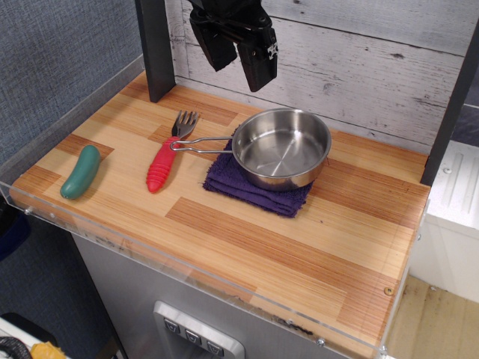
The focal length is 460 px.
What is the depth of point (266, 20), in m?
0.326
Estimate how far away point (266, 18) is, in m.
0.328
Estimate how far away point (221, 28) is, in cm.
36.9
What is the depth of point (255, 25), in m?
0.326
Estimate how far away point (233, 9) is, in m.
0.343
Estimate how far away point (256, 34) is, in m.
0.338
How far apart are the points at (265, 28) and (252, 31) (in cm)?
2.1
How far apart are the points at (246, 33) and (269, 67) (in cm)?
3.5
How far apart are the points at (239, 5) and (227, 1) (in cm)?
1.3
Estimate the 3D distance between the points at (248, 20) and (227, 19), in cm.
1.8
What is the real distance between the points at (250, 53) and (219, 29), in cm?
5.0
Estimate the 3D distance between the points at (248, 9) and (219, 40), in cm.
6.3
